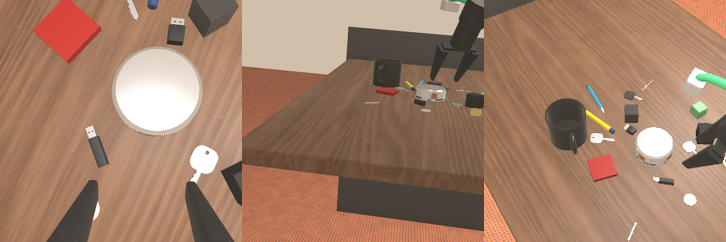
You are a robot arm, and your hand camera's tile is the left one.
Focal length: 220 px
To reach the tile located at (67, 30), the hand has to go left.
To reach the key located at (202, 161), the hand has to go right.
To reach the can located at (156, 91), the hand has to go right.
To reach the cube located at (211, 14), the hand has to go right.
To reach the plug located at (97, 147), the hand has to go left.
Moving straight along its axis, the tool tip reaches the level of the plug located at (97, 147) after 3 in.
